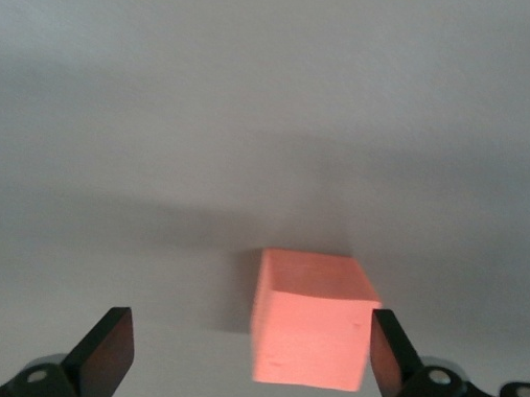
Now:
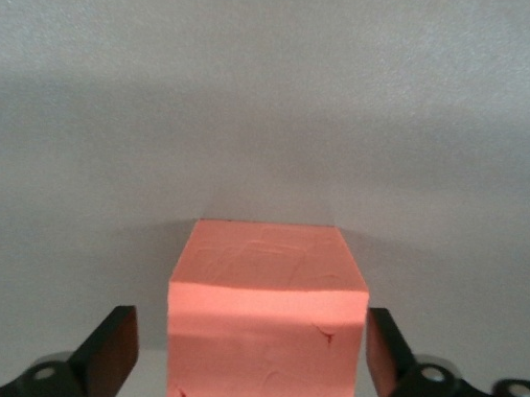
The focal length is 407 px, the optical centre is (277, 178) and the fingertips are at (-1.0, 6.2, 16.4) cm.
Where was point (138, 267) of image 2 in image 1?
[229, 281]
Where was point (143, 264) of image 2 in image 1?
[233, 279]
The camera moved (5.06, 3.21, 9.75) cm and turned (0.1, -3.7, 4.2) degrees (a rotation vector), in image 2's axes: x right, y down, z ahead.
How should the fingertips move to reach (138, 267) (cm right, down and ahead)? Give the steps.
Same point in image 1: (229, 281)
Lens distortion: small
Without the rotation = (229, 281) rotated by (-0.1, 3.7, -4.2) degrees = (263, 284)
Disparity in x = 263 − 138 = 125 px
Pixels from centre = 263 − 277 = -14 px
Depth = (focal length × move right − pixels from centre × move ahead) ÷ disparity = (407 × 5.06 − (-14) × 9.75) ÷ 125 = (2059.42 − (-136.5)) ÷ 125 = 2195.92 ÷ 125 = 17.6 cm
Right of the camera = (x − centre x) × depth ÷ focal length = (138 − 277) × 17.6 ÷ 407 = -6.0 cm
Down from the camera = (y − centre y) × depth ÷ focal length = (267 − 178) × 17.6 ÷ 407 = 3.8 cm
Offset = (right, down, depth) − fingertips = (-6.0, 3.8, 17.6) − (-1.0, 6.2, 16.4) = (-5.0, -2.4, 1.2) cm
Between the fingers? no
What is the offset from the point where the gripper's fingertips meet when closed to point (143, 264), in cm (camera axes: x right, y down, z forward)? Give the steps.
Same point in image 1: (233, 279)
Lens distortion: small
Without the rotation = (233, 279) rotated by (-0.1, 3.7, -4.2) degrees = (267, 281)
Disparity in x = 267 − 143 = 124 px
Pixels from centre = 267 − 277 = -10 px
Depth = (focal length × move right − pixels from centre × move ahead) ÷ disparity = (407 × 5.06 − (-10) × 9.75) ÷ 124 = (2059.42 − (-97.5)) ÷ 124 = 2156.92 ÷ 124 = 17.4 cm
Right of the camera = (x − centre x) × depth ÷ focal length = (143 − 277) × 17.4 ÷ 407 = -5.7 cm
Down from the camera = (y − centre y) × depth ÷ focal length = (264 − 178) × 17.4 ÷ 407 = 3.7 cm
Offset = (right, down, depth) − fingertips = (-5.7, 3.7, 17.4) − (-1.0, 6.2, 16.4) = (-4.7, -2.5, 1.0) cm
Between the fingers? no
